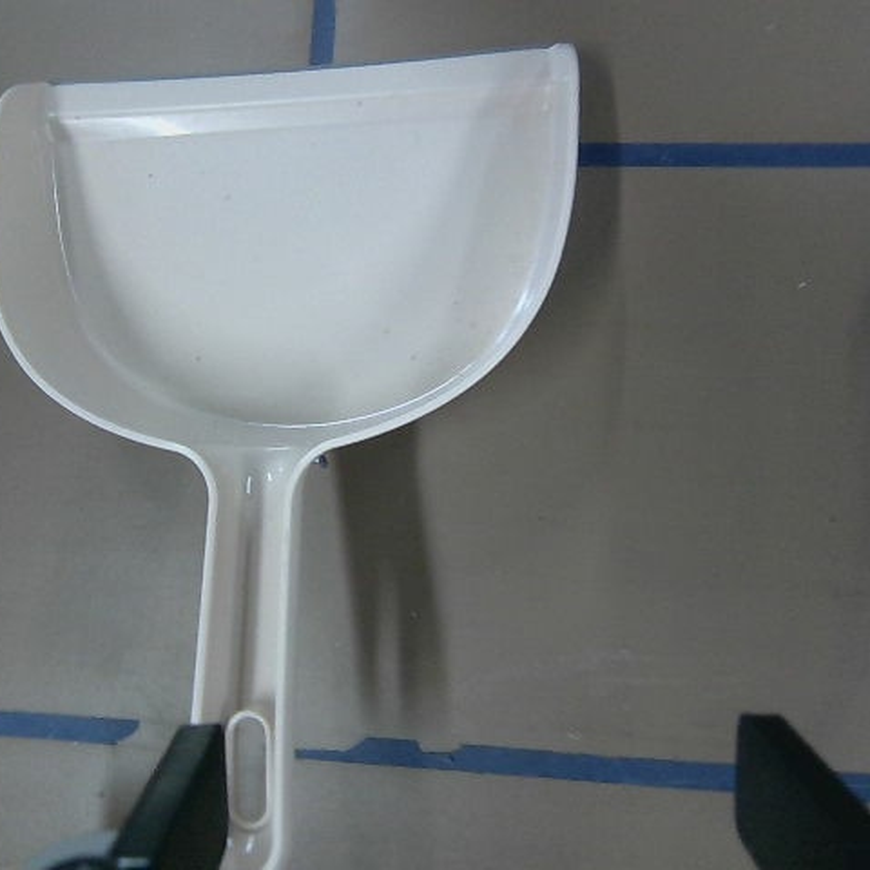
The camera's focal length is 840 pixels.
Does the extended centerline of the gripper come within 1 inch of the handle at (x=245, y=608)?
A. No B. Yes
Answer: A. No
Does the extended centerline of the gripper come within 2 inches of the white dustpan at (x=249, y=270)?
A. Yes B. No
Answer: B. No
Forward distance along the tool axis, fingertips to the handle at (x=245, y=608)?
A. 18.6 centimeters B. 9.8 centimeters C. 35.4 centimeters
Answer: B. 9.8 centimeters
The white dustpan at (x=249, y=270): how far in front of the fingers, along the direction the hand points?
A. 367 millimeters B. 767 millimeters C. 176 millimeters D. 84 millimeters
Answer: C. 176 millimeters
